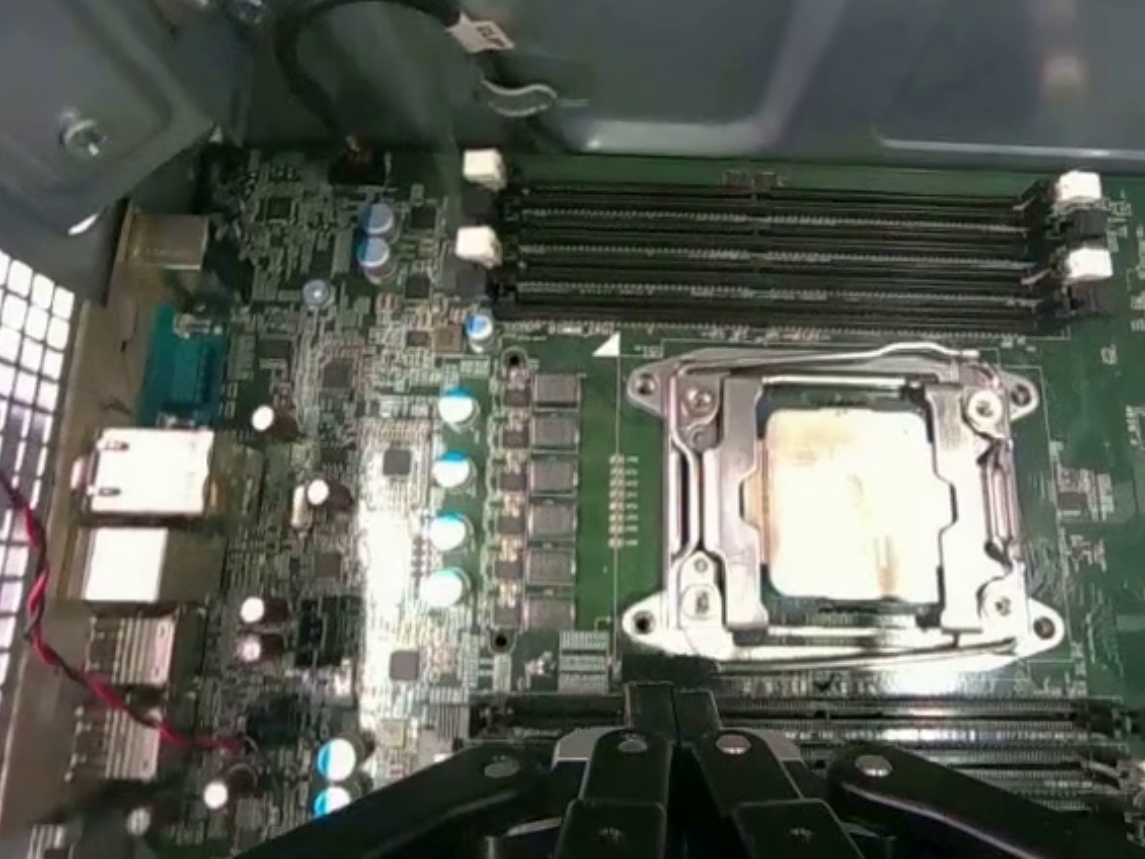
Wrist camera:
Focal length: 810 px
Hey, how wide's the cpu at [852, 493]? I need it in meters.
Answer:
0.05m
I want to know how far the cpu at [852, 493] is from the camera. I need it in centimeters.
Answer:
19cm
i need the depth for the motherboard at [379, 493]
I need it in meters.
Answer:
0.19m
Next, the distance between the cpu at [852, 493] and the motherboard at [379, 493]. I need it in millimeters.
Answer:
112mm
